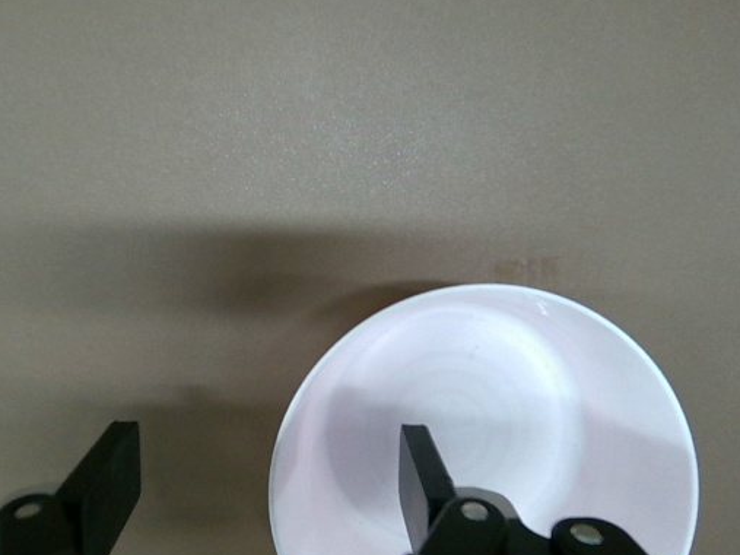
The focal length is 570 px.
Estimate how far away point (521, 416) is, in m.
0.196
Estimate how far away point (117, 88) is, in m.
0.192
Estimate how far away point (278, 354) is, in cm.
19.9
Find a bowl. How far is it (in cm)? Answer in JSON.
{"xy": [520, 416], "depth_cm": 19.6}
